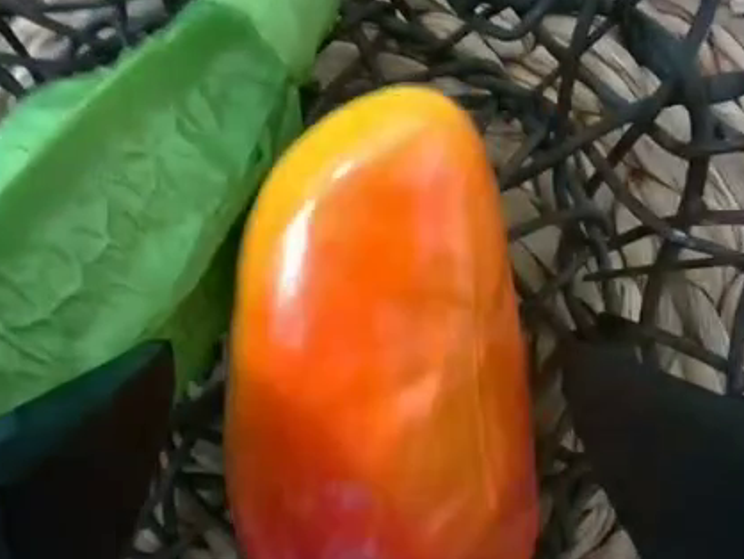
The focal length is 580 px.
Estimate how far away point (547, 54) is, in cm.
15.5
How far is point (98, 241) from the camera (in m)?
0.105
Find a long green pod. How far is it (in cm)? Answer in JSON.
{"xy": [66, 244], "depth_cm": 10.3}
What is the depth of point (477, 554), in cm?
9.9
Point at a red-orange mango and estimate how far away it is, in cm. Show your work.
Position in the image: (388, 332)
Endpoints: (232, 332), (522, 332)
Size in the image = 522 − 232 = 290 px
Real size ≈ 5.4 cm
Distance from the camera = focal length × real size ÷ size in the image = 580 × 5.4 ÷ 290 = 10.8 cm
